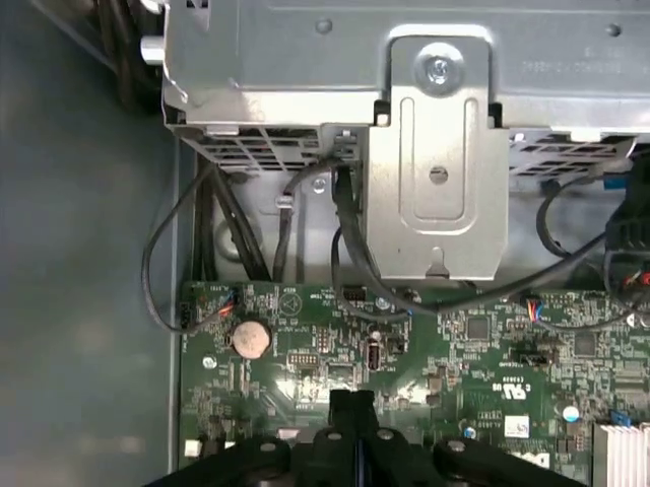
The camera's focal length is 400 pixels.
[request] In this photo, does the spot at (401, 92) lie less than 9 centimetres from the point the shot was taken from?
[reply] no
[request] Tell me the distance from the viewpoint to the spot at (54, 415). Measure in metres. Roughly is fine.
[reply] 0.12
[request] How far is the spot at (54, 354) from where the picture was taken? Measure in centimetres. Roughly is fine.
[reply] 12
